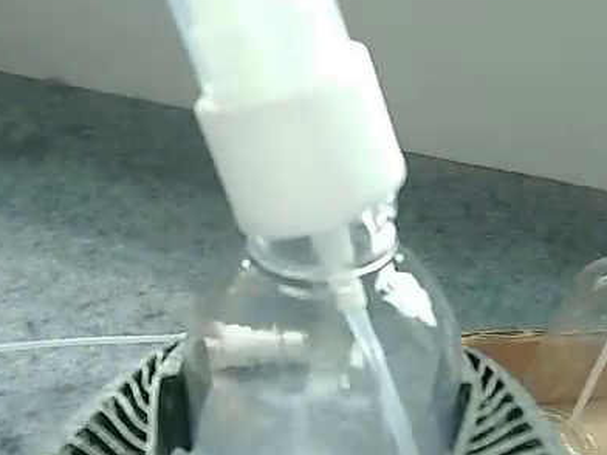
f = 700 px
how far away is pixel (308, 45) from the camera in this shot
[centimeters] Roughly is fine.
7 centimeters

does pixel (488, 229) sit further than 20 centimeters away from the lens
Yes

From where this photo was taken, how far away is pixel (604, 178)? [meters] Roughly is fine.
0.47 meters

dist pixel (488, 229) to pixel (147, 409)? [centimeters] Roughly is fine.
35 centimeters

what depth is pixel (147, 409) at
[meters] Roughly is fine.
0.10 meters

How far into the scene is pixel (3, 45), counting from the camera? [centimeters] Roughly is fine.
51 centimeters

